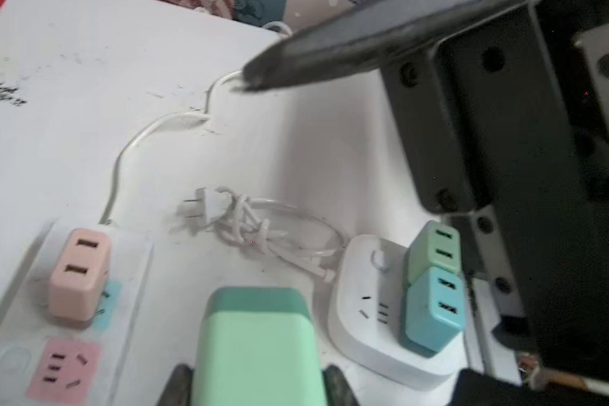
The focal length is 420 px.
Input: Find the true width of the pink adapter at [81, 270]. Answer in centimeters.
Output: 3.0 cm.
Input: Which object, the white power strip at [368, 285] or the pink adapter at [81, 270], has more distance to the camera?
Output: The white power strip.
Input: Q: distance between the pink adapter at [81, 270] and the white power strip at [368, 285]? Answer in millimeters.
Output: 214 mm.
